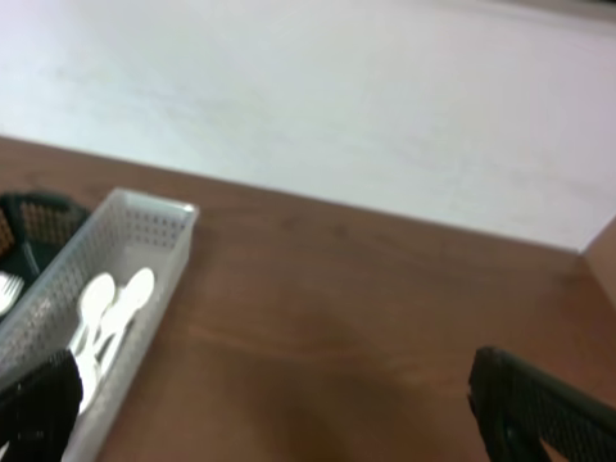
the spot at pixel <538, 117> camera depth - 0.661 meters
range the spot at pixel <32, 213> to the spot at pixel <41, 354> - 0.193 meters
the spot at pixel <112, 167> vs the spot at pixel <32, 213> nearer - the spot at pixel <32, 213>
